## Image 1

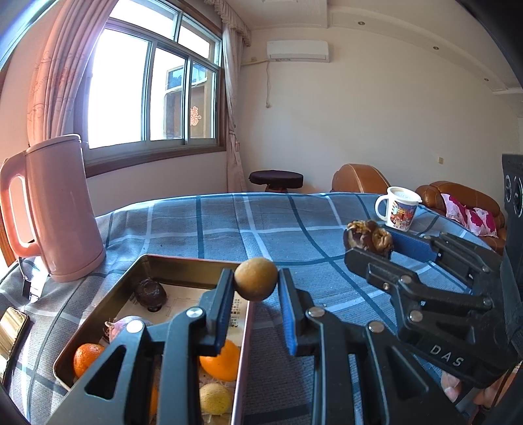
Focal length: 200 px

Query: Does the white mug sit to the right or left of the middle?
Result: right
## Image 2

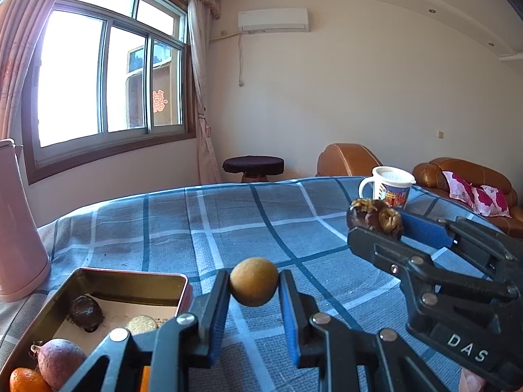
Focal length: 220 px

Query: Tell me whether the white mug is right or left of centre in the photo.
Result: right
